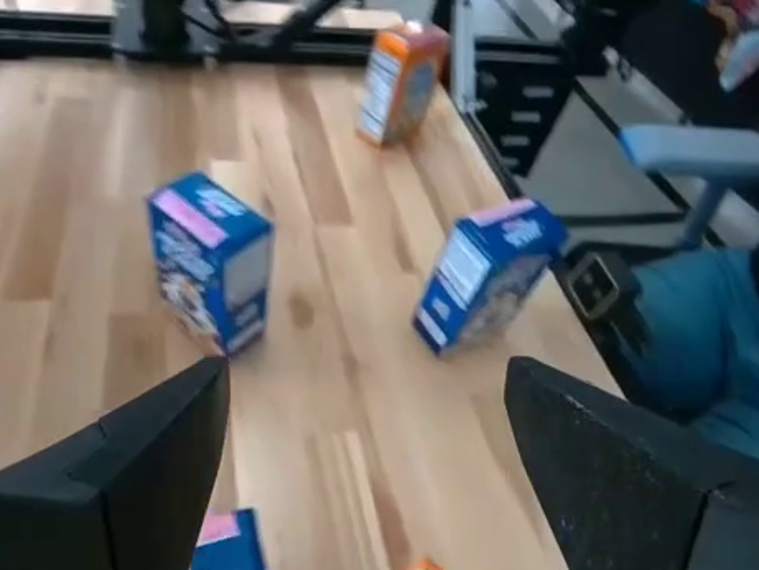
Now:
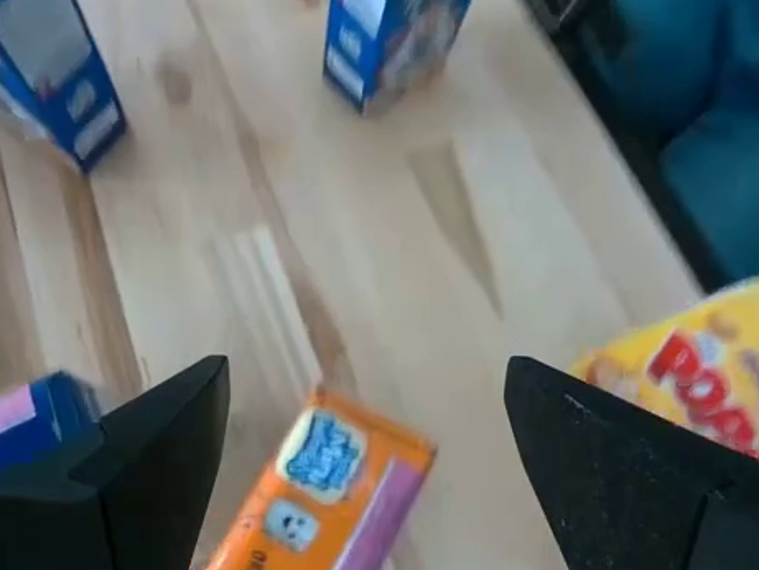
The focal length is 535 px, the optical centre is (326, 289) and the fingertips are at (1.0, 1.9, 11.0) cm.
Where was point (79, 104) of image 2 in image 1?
[245, 316]
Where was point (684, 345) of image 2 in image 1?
out of view
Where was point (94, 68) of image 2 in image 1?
[261, 296]
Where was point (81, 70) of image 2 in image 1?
[255, 296]
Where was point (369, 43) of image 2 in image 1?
[457, 310]
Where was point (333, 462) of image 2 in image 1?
out of view
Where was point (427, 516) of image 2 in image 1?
out of view
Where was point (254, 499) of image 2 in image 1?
out of view
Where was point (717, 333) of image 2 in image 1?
out of view
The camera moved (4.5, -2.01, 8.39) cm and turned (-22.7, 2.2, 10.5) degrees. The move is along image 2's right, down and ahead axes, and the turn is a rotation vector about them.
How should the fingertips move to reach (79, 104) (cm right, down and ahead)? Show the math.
In image 1: (245, 316)
Lens distortion: small
Corrected for the turn = (245, 316) rotated by (22.7, -2.2, -10.5) degrees = (205, 115)
Parallax in x = 205 - 79 = 126 px
Pixels from centre = 205 - 326 = -121 px
Depth = (focal length * move right - pixels from centre * move ahead) / parallax = (535 * 4.5 - (-121) * 8.39) / 126 = (2407.5 - (-1015.19)) / 126 = 3422.69 / 126 = 27.2 cm
Right of the camera ~ -12.7 cm
Down from the camera ~ -9.5 cm
Offset = (right, down, depth) - fingertips = (-12.7, -9.5, 27.2) - (1.0, 1.9, 11.0) = (-13.7, -11.4, 16.2) cm
Would the fingertips close on that exact spot? no
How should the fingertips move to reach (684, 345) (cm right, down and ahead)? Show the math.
In image 1: out of view, so can't triangulate
Estimated depth ~ 21.8 cm
Right of the camera = (x - centre x) * depth / focal length = (684 - 326) * 21.8 / 535 = 14.6 cm
Down from the camera = (y - centre y) * depth / focal length = (345 - 289) * 21.8 / 535 = 2.3 cm
Offset = (right, down, depth) - fingertips = (14.6, 2.3, 21.8) - (1.0, 1.9, 11.0) = (13.6, 0.4, 10.8) cm
Would the fingertips close on that exact spot? no
